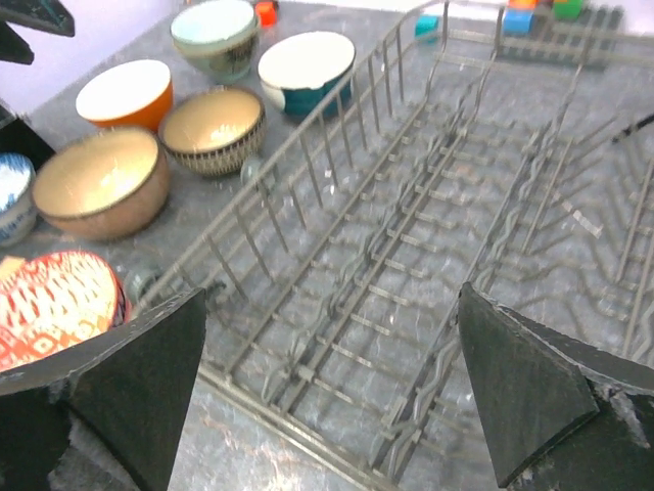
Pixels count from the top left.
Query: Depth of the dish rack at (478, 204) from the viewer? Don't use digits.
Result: Forty centimetres.
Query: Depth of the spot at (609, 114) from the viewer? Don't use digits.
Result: Forty-four centimetres.
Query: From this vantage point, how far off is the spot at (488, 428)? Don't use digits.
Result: Twelve centimetres.
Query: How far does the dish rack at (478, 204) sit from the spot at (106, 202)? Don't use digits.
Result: Thirty-seven centimetres.
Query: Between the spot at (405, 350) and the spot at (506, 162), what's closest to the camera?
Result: The spot at (405, 350).
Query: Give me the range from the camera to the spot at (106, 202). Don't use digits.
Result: Forty-six centimetres.
